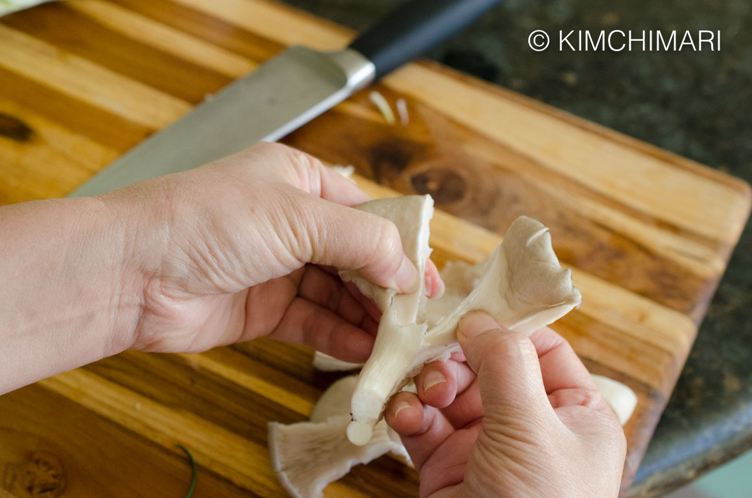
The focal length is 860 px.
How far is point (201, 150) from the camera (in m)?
0.388
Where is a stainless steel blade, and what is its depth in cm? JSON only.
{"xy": [243, 114], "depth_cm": 40.0}
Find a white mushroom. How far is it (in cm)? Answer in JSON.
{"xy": [394, 315], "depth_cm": 31.3}
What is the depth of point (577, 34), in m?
0.514
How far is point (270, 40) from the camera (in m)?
0.441
